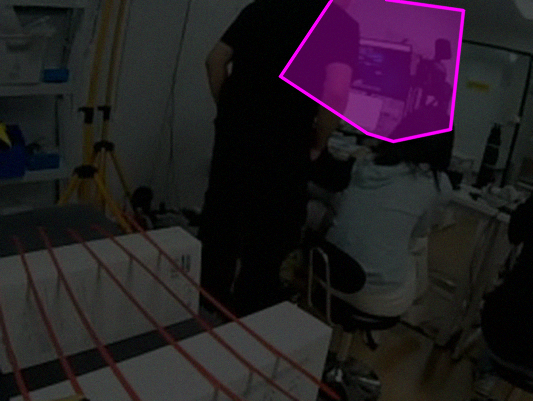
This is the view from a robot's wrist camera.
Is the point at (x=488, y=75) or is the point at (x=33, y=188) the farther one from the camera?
the point at (x=488, y=75)

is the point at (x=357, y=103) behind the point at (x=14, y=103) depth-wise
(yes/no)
yes

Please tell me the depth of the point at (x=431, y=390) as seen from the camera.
1.48m

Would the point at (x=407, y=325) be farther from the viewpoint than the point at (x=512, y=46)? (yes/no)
no

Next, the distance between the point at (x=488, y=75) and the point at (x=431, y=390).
4.75m

